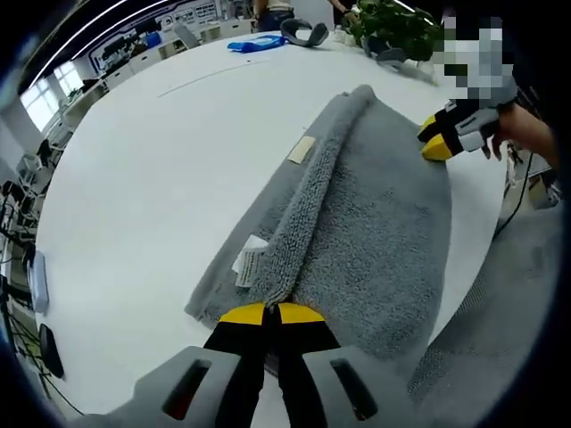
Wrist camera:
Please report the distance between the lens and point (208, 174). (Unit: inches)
7.2 in
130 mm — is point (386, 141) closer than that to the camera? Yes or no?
No
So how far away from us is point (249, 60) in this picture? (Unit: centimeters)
35.7 cm
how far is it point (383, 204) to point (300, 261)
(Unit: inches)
3.7 in
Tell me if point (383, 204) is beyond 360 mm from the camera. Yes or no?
No
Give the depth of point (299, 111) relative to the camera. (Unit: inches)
8.9 in
